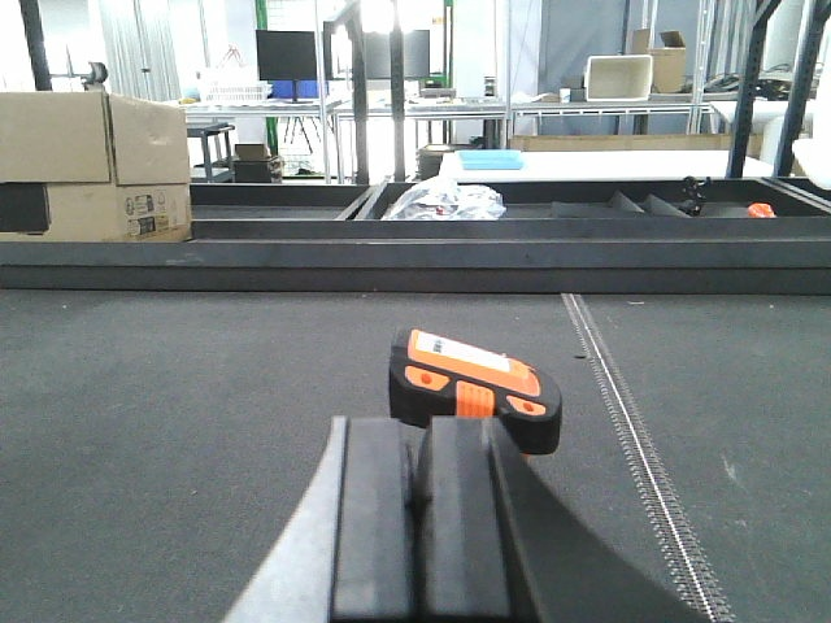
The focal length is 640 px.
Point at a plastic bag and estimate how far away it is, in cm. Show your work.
Location: (436, 197)
Endpoints: (400, 198), (500, 198)
Size in pixels = 500 - 400 = 100 px
Actual size ≈ 26.8 cm
Depth = focal length * actual size / size in pixels = 640 * 26.8 / 100 = 171.5 cm
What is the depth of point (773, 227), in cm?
111.9
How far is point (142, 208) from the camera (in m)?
1.056
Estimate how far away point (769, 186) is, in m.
1.779
